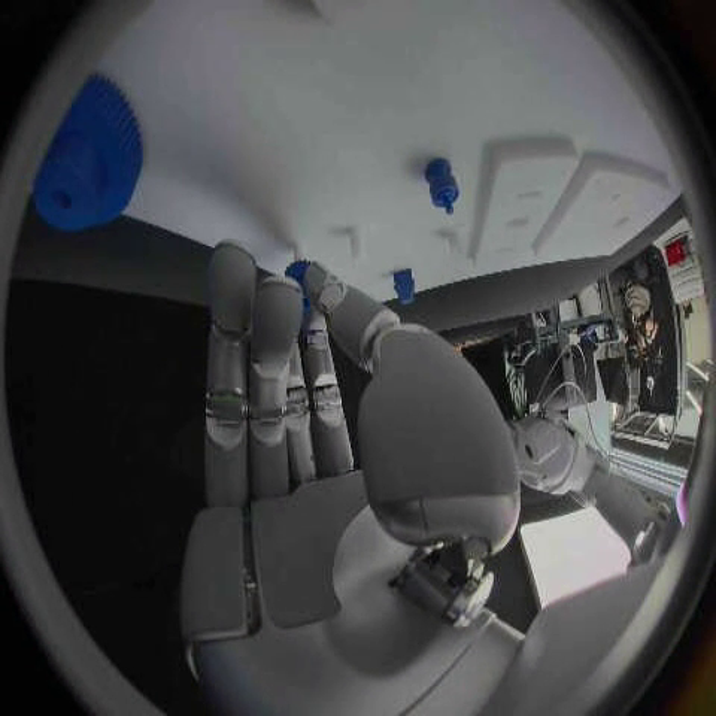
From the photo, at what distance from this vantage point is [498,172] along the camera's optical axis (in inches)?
2.57

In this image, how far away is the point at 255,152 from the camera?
60 millimetres

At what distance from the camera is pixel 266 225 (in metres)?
0.10

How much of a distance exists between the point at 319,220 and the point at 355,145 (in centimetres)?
4.6

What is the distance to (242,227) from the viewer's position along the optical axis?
97 millimetres

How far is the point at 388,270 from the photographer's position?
0.592 ft

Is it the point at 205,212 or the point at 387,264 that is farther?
the point at 387,264

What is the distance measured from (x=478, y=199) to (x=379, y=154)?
0.07 meters

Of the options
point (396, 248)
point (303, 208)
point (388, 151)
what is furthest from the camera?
point (396, 248)

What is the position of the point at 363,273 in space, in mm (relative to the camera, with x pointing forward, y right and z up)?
(181, 10, 63)

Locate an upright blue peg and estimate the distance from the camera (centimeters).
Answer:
(440,182), 7.2 centimeters

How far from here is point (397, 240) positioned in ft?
0.45

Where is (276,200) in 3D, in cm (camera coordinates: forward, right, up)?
(8.7, -3.8, 6.4)

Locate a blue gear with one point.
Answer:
[87, 149]

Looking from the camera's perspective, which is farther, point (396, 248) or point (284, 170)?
point (396, 248)

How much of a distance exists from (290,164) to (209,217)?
0.05 m

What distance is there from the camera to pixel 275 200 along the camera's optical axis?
0.09m

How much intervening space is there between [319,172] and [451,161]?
6.3 cm

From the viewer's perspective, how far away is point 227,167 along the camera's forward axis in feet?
0.20
